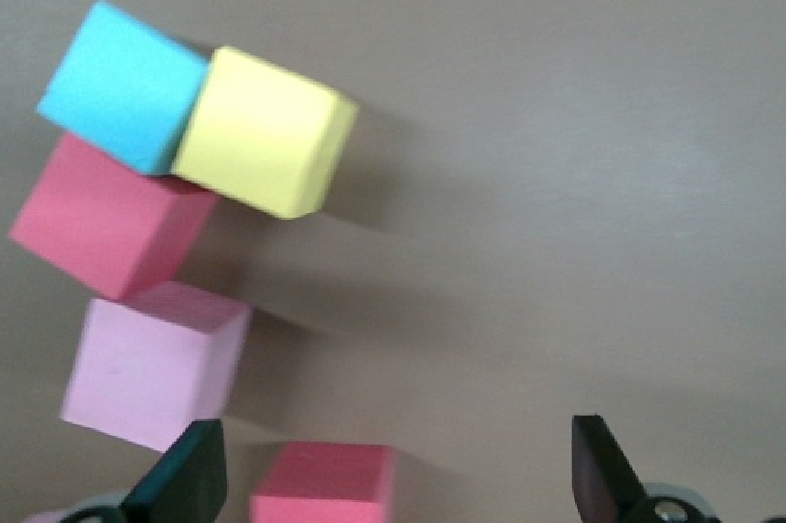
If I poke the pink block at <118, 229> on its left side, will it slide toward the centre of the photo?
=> yes
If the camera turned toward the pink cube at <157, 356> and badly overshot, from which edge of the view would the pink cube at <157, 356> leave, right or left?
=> right
